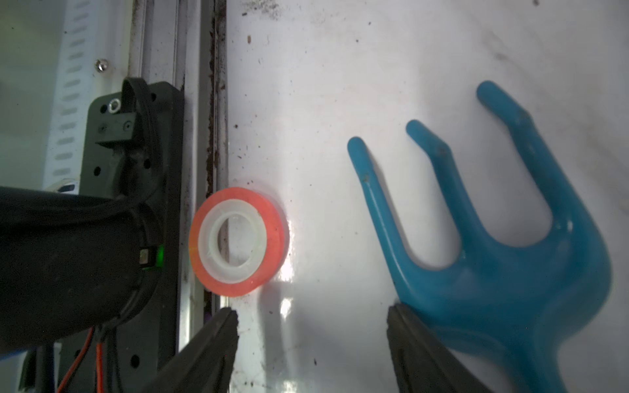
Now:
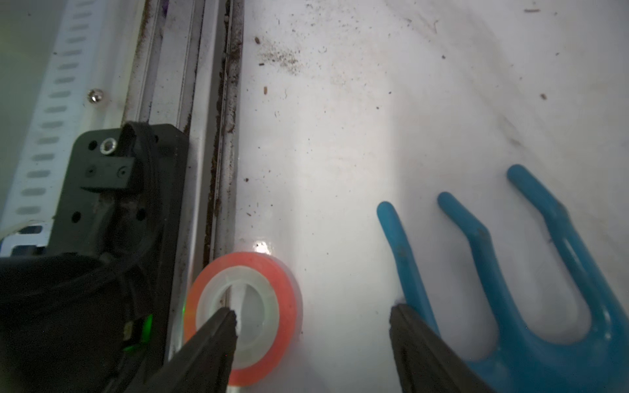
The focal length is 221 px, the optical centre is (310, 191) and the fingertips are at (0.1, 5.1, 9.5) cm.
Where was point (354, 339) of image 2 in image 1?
[336, 257]
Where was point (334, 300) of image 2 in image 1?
[316, 224]
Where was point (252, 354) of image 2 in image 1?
[245, 270]
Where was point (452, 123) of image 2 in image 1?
[433, 45]
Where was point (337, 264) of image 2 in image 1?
[319, 193]
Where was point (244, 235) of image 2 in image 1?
[236, 175]
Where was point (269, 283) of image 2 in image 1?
[257, 212]
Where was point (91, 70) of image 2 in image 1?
[96, 43]
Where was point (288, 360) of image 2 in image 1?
[277, 277]
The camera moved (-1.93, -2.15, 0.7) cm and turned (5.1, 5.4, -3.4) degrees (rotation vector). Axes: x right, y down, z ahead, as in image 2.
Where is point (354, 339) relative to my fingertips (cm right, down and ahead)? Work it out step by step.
In image 1: (336, 257)
Lens distortion: small, but non-square pixels can throw off triangulation
Depth ≈ 9.6 cm
Right of the camera ≈ 1.9 cm
Down from the camera ≈ 6.0 cm
Offset = (right, down, depth) − fingertips = (1.9, 6.0, 9.6) − (0.1, 5.1, 9.5) = (1.8, 0.9, 0.1) cm
Would the fingertips close on that exact spot? yes
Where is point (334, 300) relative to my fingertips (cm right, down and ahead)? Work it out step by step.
In image 1: (316, 224)
Lens distortion: small
Corrected for the turn = (316, 224) rotated by (-5.1, -5.4, 3.4) degrees = (292, 244)
Shift in y = 244 − 300 = -56 px
Pixels from centre = 244 − 191 = 53 px
Depth = (focal length × move down − pixels from centre × move ahead) ÷ shift = (221 × (-2.15) − 53 × 0.7) ÷ (-56) = (-475.15 − 37.1) ÷ (-56) = -512.25 ÷ (-56) = 9.1 cm
Right of the camera ≈ 1.0 cm
Down from the camera ≈ 4.2 cm
Offset = (right, down, depth) − fingertips = (1.0, 4.2, 9.1) − (0.1, 5.1, 9.5) = (0.9, -0.9, -0.4) cm
Would the fingertips close on that exact spot? yes
